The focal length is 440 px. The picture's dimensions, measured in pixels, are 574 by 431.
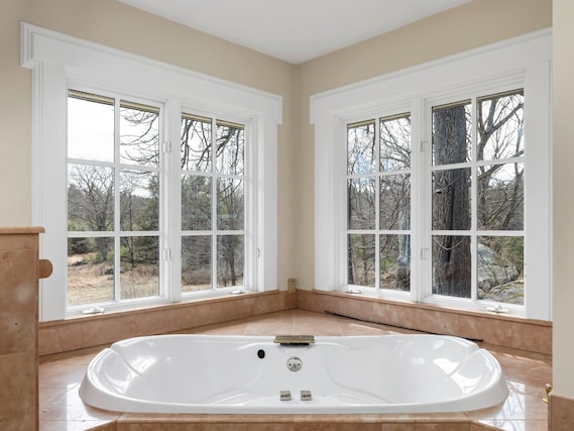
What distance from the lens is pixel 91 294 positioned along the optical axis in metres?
2.55

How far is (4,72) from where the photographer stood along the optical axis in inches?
85.2

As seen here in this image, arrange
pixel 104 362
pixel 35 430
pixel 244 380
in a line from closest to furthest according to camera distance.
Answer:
pixel 35 430 → pixel 104 362 → pixel 244 380

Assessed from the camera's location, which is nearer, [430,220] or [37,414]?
[37,414]

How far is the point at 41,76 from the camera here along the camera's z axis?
2.27 metres

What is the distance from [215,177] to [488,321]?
1955 millimetres

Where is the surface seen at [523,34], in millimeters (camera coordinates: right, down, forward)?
(1243, -950, 2306)

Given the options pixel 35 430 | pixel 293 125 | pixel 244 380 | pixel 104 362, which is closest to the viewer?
pixel 35 430

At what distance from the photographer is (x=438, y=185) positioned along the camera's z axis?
276 centimetres

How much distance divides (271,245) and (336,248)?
485 mm

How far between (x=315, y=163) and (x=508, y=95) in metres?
1.41

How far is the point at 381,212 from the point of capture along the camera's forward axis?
10.1 ft

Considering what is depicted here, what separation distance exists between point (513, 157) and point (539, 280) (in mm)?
674

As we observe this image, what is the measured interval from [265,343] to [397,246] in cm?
112

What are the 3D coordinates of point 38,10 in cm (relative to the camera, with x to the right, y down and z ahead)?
(-124, -102, 225)

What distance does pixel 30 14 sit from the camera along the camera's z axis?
2.23m

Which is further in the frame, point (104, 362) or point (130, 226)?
point (130, 226)

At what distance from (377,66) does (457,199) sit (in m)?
1.05

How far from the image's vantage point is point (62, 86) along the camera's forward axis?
2.34 meters

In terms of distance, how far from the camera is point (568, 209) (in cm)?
131

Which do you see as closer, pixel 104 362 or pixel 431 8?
pixel 104 362

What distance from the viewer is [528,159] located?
7.56ft

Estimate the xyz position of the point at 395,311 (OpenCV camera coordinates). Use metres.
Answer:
(0.70, 0.62, 2.85)
